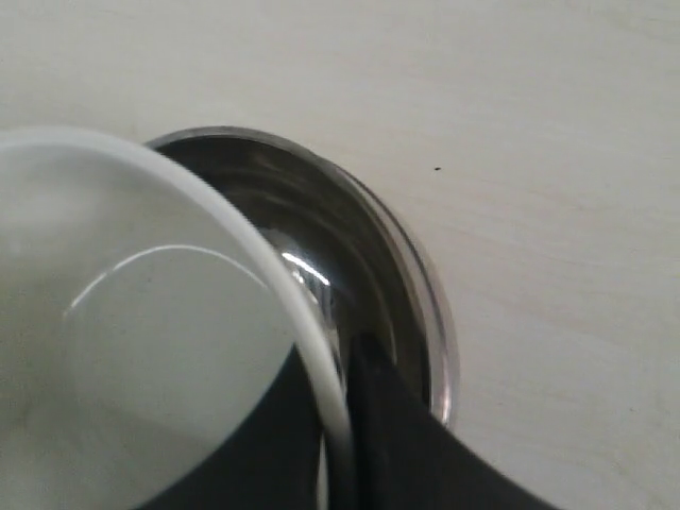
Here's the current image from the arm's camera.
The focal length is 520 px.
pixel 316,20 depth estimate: 248 millimeters
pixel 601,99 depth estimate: 196 millimeters
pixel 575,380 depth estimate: 186 millimeters
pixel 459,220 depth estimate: 209 millimeters
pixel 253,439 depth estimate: 75 millimeters
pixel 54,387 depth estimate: 159 millimeters
